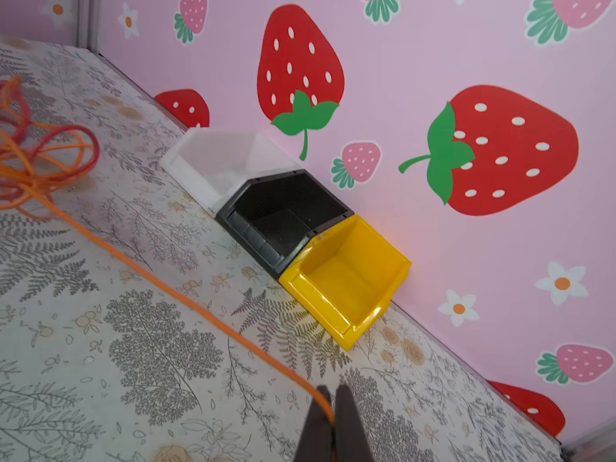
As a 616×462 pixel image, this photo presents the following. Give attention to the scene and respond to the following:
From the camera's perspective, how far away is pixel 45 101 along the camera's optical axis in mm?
492

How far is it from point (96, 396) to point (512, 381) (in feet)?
1.865

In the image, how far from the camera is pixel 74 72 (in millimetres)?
588

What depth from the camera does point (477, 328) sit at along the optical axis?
480 mm

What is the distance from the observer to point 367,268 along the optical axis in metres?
0.506

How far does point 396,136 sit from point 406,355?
12.29 inches

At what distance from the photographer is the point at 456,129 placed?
1.377ft

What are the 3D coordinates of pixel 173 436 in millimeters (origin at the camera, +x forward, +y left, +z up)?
(252, 107, -155)

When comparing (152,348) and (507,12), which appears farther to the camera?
(507,12)

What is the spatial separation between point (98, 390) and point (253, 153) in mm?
425

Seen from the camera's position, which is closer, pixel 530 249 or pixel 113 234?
pixel 113 234

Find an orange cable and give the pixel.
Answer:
(169,287)

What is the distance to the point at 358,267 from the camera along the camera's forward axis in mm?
516

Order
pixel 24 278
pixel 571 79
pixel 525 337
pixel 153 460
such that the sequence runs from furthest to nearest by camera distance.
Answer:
1. pixel 525 337
2. pixel 571 79
3. pixel 24 278
4. pixel 153 460

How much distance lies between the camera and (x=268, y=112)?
0.566 meters

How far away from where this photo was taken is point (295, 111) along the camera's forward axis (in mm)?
539

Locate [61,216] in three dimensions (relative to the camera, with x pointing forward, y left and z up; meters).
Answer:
(0.345, 0.259, 0.014)

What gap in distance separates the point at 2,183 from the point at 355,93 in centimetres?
45.2
